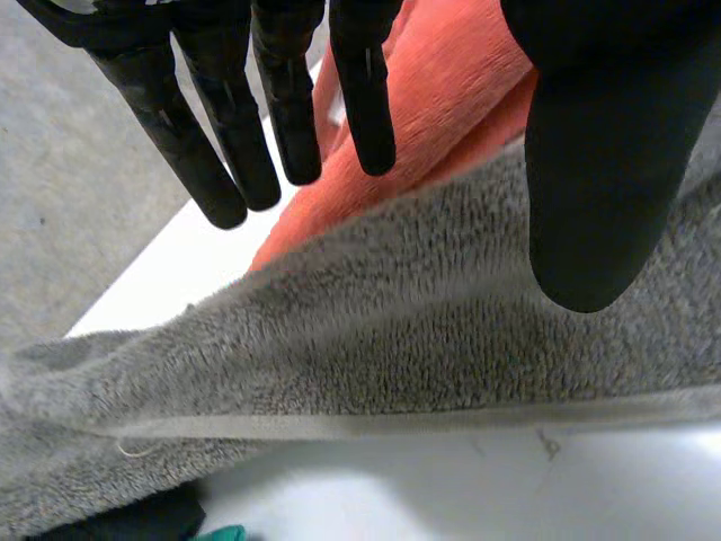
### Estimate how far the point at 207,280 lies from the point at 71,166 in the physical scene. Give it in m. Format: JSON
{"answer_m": 0.250}

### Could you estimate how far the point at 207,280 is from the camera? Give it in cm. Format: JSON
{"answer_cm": 39.5}

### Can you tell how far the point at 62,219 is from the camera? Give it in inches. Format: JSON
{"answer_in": 19.7}

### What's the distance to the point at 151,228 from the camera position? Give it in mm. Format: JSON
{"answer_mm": 557}

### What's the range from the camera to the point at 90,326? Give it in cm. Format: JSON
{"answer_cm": 49.1}

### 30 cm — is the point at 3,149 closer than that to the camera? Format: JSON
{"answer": false}

